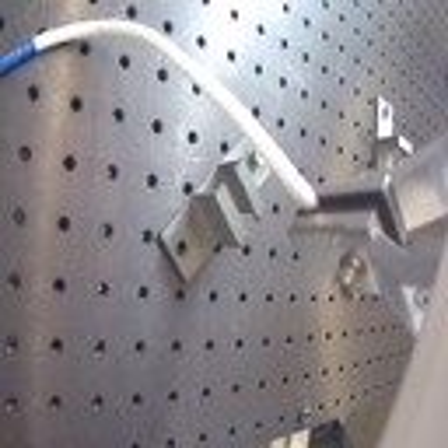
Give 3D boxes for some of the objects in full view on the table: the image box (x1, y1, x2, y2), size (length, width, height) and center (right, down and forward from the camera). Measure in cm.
- gray metal bracket: [158, 140, 270, 280], [8.1, 3.1, 2.9], [0.1, -0.9, 22.4] cm

